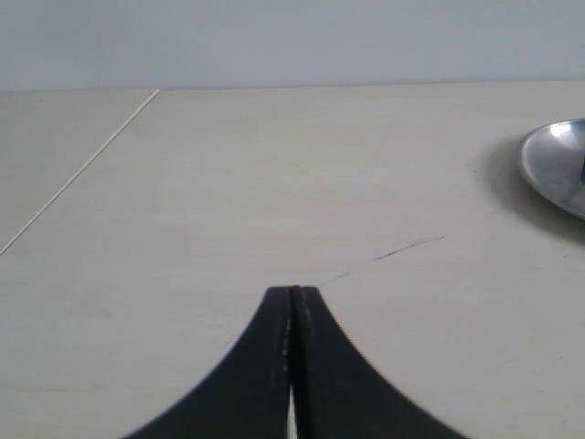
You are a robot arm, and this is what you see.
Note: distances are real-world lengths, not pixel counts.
[request] Judging from the image, how far is point (431, 86) from point (407, 60)?
[reply] ~2.0 in
[request] Judging from the image, how far is point (531, 175) from point (569, 240)?
[reply] ~3.2 in
[request] Judging from the image, how far is point (92, 333) from point (236, 291)?
[reply] ~4.4 in
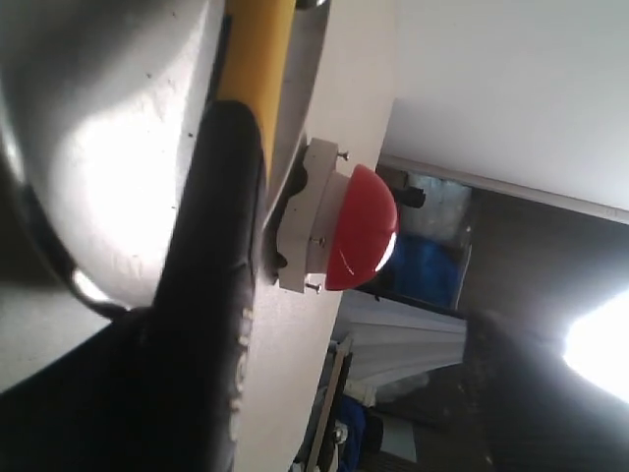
[request] Judging from the image, how far is point (569, 52) from point (596, 296)?
[reply] ~134.1 in
[request] Judging from the image, how far is point (421, 241) from point (83, 95)?
[reply] ~147.6 in
[request] Judging from the image, how far is point (568, 87) from point (376, 24)?
[reply] ~15.3 in
